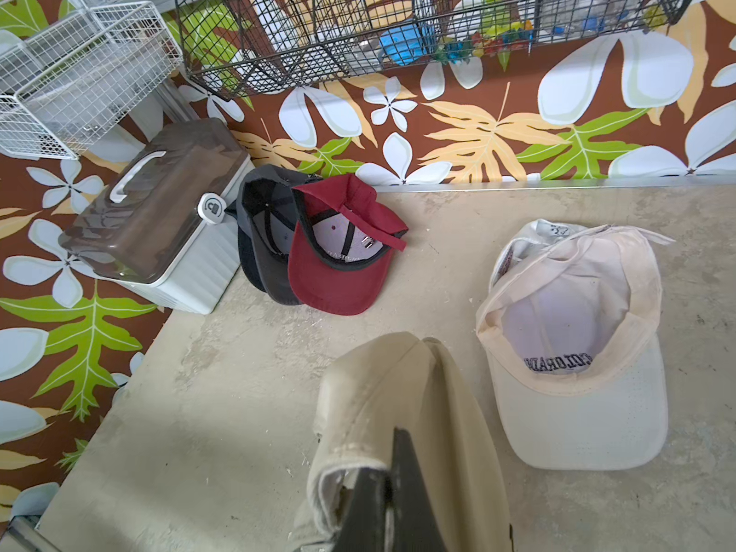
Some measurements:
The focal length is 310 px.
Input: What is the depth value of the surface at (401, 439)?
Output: 8.7 centimetres
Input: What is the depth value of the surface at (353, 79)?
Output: 55.3 centimetres
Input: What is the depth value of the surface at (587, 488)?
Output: 32.1 centimetres
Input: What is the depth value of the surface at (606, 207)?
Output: 48.7 centimetres
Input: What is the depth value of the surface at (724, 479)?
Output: 28.9 centimetres
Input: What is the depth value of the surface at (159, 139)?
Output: 65.9 centimetres
